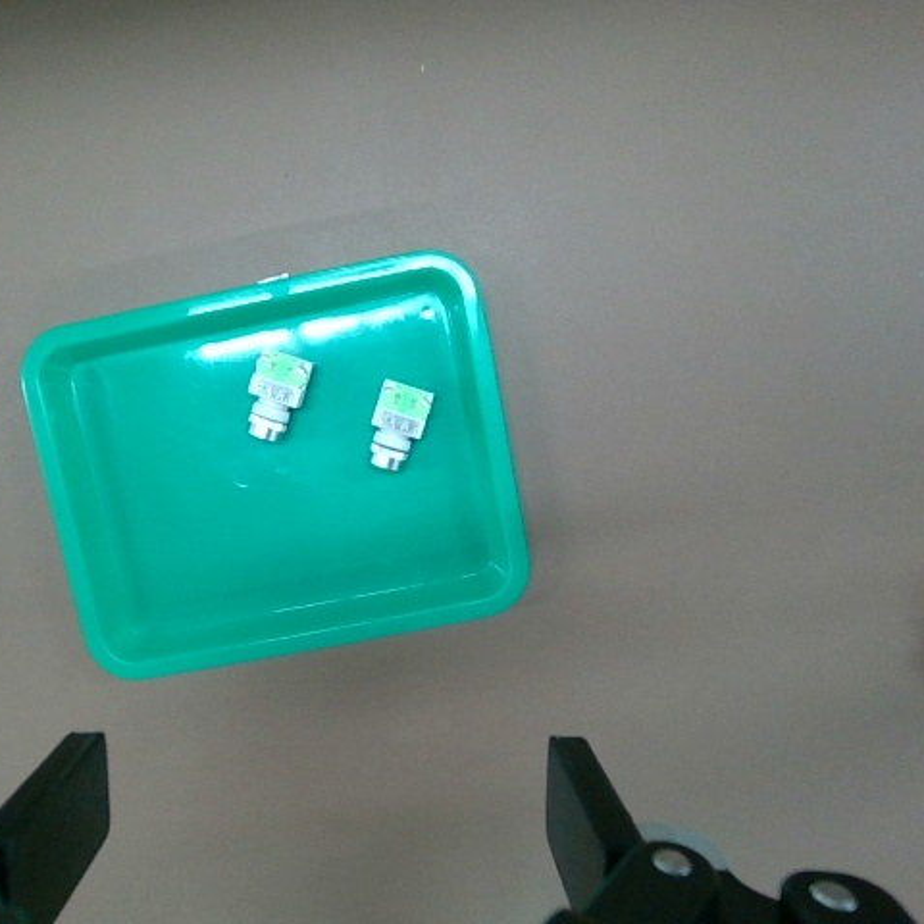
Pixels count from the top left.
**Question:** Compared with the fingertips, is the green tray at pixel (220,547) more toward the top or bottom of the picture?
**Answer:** top

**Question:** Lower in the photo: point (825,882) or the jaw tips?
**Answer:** point (825,882)

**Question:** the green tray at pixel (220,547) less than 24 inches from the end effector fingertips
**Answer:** yes

